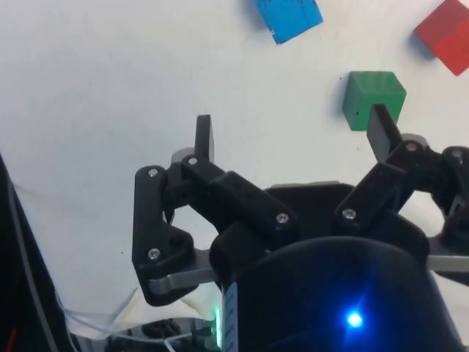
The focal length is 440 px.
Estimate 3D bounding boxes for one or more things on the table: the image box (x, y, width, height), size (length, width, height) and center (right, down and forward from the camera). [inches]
green cube: [343, 71, 64, 60]; [2.1, 1.9, 2.0]; [6.1, -3.4, 19.9] in

